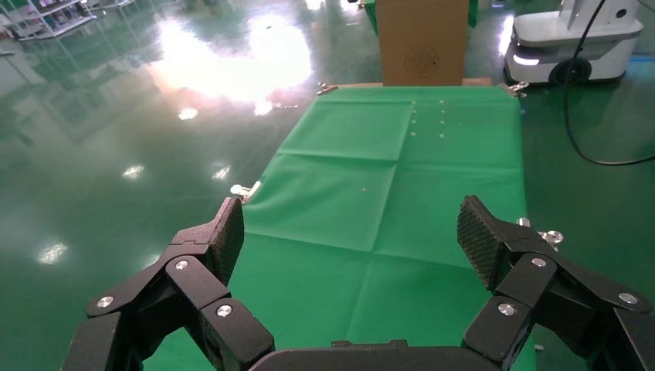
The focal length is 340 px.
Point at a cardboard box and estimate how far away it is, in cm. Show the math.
Pixel: (422, 25)
Opposite edges: (380, 42), (466, 42)
Span in the image = 466 - 380 = 86 px
Physical span ≈ 36.0 cm
Depth = focal length * physical span / span in the image = 340 * 36.0 / 86 = 142.3 cm
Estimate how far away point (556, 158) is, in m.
1.54
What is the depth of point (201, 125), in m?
2.32
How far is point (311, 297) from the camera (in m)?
0.57
